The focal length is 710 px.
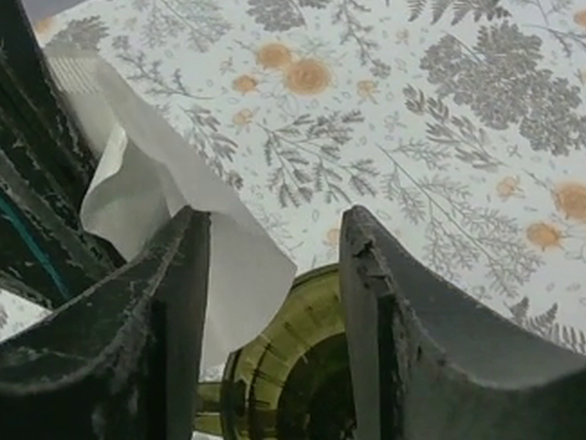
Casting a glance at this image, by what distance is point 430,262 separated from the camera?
0.511m

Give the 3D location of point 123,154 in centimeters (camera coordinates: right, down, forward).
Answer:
(-3.0, -1.2, 12.6)

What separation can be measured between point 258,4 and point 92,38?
16.2 cm

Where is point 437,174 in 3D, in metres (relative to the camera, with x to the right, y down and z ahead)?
(0.111, -0.036, 0.544)

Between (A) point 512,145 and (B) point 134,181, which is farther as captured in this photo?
(A) point 512,145

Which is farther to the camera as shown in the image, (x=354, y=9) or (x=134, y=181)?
(x=354, y=9)

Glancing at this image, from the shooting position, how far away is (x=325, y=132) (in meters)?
0.575

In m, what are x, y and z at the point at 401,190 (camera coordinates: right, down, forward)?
(0.082, -0.024, 0.541)

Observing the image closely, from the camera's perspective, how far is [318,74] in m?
0.604

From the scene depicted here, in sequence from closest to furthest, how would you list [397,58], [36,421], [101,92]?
[36,421] < [101,92] < [397,58]

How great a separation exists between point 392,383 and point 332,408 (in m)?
0.247

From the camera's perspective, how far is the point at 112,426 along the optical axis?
2.72 inches

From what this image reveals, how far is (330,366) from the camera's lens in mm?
319

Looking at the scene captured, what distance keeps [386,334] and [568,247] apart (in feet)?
1.480

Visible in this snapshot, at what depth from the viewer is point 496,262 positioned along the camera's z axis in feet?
1.657

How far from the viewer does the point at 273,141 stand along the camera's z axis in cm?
57.7

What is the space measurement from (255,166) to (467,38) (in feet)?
0.722

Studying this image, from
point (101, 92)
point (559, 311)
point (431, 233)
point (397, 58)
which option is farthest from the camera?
point (397, 58)

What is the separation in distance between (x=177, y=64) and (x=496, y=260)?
12.80 inches

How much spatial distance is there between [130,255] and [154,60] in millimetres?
532

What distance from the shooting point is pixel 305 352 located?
0.306 m

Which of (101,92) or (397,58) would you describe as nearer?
(101,92)

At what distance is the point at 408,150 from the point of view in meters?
0.557
